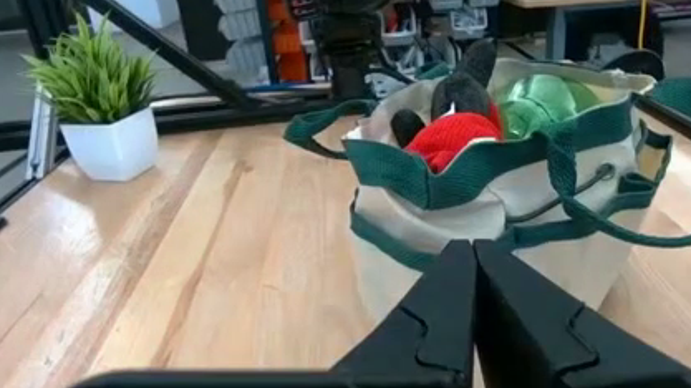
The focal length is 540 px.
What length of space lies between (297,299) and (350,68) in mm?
416

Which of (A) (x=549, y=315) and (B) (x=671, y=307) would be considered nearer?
(A) (x=549, y=315)

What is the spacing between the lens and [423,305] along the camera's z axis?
0.074 metres

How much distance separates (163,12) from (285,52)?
2941 mm

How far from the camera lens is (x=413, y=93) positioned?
326 mm

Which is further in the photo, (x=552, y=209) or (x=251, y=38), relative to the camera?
(x=251, y=38)

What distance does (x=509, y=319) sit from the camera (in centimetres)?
7.4

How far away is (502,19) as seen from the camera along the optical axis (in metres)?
2.626

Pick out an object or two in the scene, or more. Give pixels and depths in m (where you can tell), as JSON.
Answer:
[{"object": "red-and-black glove", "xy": [456, 135]}, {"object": "plant", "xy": [96, 92], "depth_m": 0.571}]

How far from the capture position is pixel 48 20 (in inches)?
26.75

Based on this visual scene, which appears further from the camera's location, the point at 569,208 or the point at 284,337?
the point at 284,337

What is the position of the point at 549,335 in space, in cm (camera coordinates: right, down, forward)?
(2.5, 1.7, 6.4)

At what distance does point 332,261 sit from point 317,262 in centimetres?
1.1

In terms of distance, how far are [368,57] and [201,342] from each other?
0.474 metres

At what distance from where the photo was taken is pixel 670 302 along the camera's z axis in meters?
0.318

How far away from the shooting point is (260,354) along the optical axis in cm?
33.8

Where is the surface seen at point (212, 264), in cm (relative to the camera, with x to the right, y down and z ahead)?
(-10.1, 5.4, 43.8)

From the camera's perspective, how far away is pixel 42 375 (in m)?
0.350
